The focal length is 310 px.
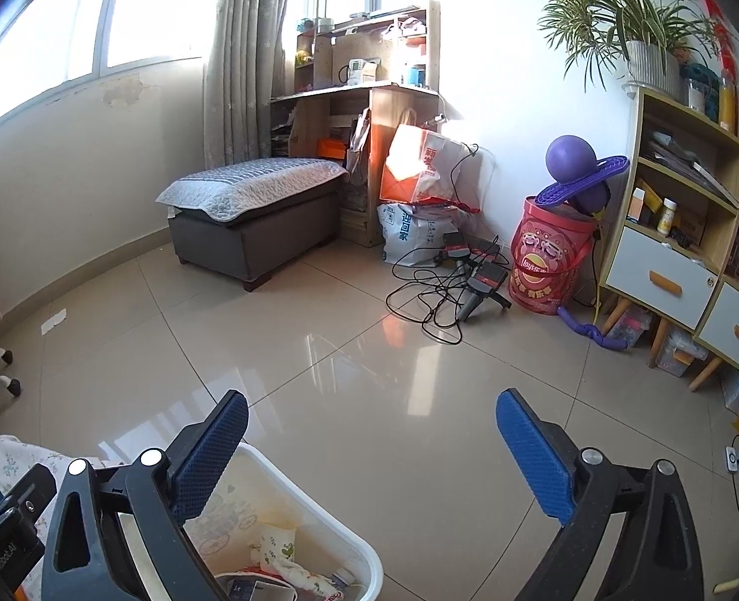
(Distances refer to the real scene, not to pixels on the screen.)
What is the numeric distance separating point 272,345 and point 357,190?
2.496 feet

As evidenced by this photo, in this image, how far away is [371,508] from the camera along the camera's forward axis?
0.445 m

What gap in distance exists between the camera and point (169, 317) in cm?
88.4

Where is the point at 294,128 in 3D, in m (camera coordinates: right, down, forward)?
(-0.396, -0.912, 1.404)

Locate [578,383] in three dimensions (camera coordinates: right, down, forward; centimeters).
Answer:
(56.3, 21.9, 66.5)

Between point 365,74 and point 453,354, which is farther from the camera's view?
point 365,74

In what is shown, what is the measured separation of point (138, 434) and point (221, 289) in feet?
2.056

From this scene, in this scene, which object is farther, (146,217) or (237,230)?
(146,217)

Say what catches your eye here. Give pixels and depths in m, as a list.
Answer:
- pale cup (275, 536): 0.308 m

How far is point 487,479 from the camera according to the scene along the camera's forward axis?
48.0 cm

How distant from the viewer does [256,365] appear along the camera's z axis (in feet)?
2.398

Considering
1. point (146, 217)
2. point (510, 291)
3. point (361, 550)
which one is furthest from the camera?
point (146, 217)

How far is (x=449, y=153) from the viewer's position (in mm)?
1036

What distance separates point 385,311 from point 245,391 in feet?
1.542

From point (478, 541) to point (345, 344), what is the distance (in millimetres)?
574

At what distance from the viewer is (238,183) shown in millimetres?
851

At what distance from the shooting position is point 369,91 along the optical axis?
101.3 cm

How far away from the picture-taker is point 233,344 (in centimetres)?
79.0
